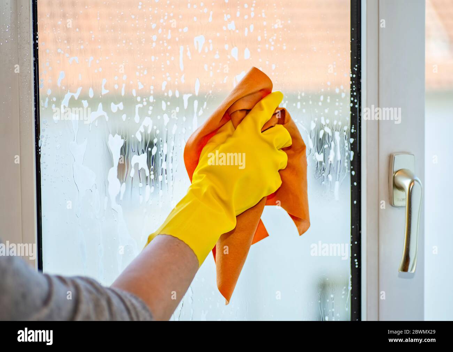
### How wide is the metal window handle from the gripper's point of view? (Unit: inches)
Roughly 1.4in

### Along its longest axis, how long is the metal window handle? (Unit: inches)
Roughly 5.9in

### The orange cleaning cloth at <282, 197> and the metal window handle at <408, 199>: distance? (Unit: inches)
Roughly 6.2in

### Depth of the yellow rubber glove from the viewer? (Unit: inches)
Roughly 23.8in

